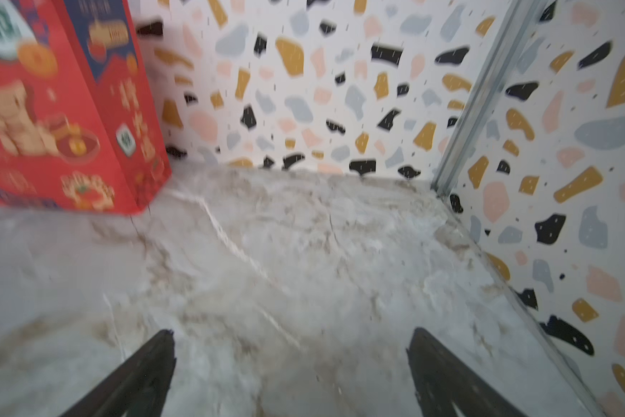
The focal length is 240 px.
What is the fingertip distance to the red bag located at (58, 125)?
(a) 226 millimetres
(b) 151 millimetres
(c) 338 millimetres
(d) 506 millimetres
c
